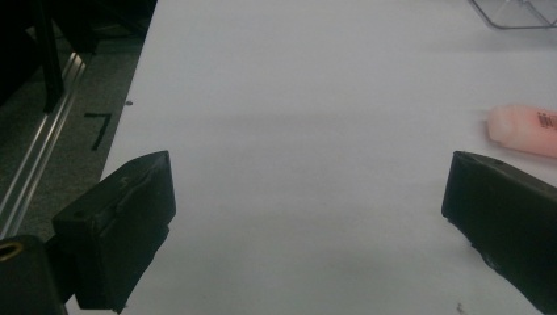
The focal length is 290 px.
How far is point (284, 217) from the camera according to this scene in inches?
5.12

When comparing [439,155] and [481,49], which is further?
[481,49]

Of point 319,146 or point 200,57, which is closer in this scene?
point 319,146

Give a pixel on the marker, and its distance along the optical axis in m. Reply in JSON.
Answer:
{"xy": [524, 129], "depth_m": 0.141}

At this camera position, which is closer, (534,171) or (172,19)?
(534,171)

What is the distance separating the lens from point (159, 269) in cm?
11.6

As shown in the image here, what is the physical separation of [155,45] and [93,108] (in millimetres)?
1118

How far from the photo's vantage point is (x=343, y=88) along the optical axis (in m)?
0.176

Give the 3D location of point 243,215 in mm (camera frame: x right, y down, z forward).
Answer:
(-16, 26, 130)

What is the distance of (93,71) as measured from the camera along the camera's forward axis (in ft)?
4.003

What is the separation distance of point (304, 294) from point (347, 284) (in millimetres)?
18

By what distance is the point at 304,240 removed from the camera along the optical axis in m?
0.124

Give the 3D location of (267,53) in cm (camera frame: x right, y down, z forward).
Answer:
(-0.8, -7.1, 19.2)

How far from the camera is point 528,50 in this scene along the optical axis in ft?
0.651

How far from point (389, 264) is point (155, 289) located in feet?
0.314

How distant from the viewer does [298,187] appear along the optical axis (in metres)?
0.138

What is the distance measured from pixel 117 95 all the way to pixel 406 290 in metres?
1.286

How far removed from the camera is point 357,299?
0.365 ft
